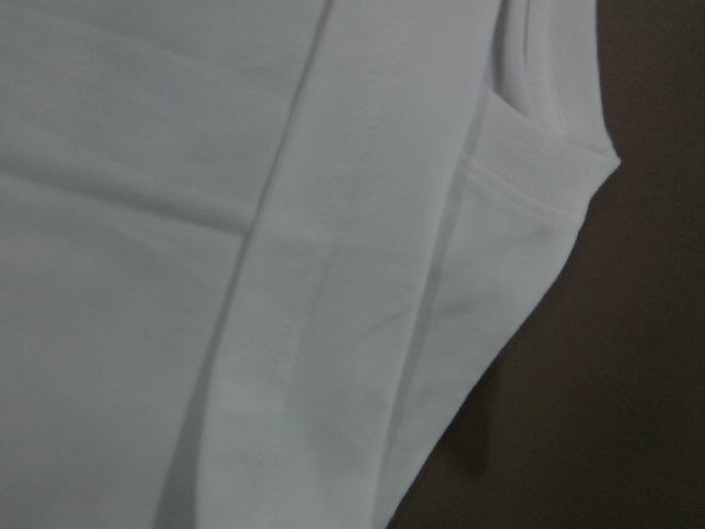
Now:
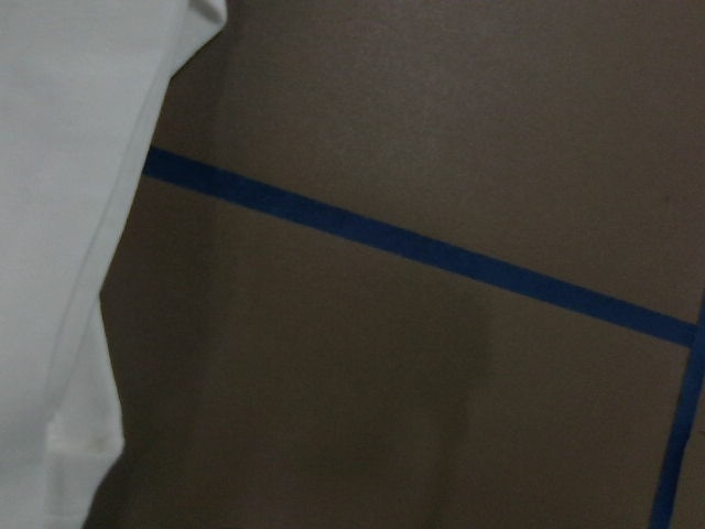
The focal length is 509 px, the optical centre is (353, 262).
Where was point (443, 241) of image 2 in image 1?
out of view
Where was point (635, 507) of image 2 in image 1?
out of view
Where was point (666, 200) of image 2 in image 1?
out of view
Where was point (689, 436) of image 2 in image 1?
out of view
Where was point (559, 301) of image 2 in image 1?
out of view
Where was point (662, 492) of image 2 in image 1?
out of view
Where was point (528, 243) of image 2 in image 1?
out of view
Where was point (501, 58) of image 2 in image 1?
out of view
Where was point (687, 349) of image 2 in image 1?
out of view
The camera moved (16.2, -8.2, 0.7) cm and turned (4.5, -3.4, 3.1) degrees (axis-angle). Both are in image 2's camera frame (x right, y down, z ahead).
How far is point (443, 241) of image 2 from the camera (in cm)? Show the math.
In image 1: out of view, so can't triangulate
Estimated depth ≈ 19.0 cm
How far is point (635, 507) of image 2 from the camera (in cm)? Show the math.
In image 1: out of view, so can't triangulate
Estimated depth ≈ 20.5 cm
